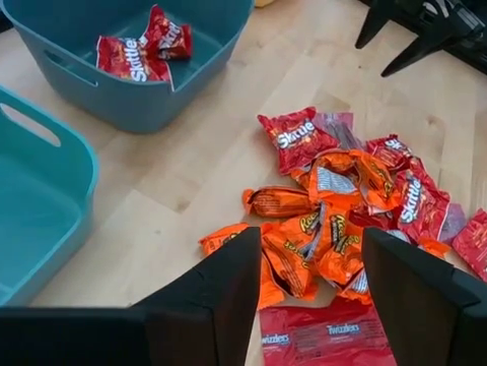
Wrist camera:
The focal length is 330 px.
Q1. If I want the fingers aimed exactly at the red wrapper near x=481, y=244, how do I shift them without going forward?
A1. 0.21m right, then 0.13m down.

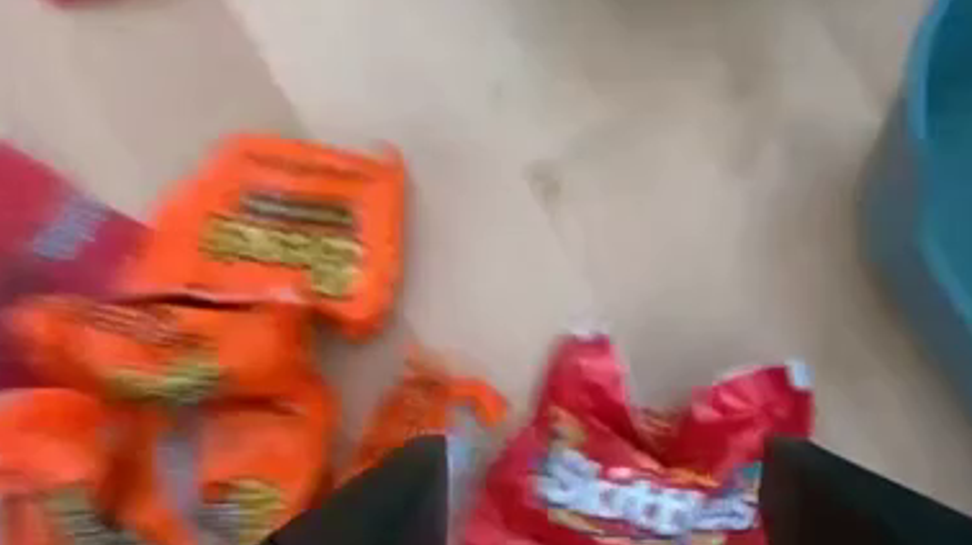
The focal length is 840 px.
Q2. If I want the fingers aimed exactly at the orange packet near x=284, y=214, how do I shift them without going forward?
A2. 0.08m left, then 0.01m up.

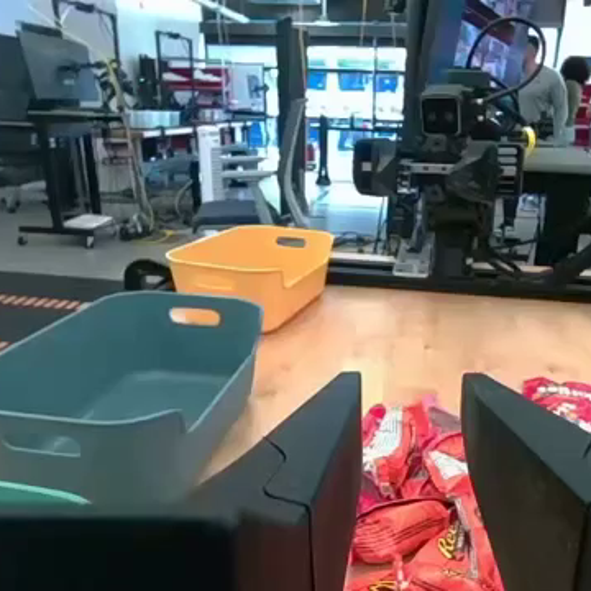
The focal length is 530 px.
Q3. If I want the fingers aimed exactly at the smooth teal plastic bin near x=61, y=432, how do I shift them without going forward?
A3. 0.18m left, then 0.10m down.

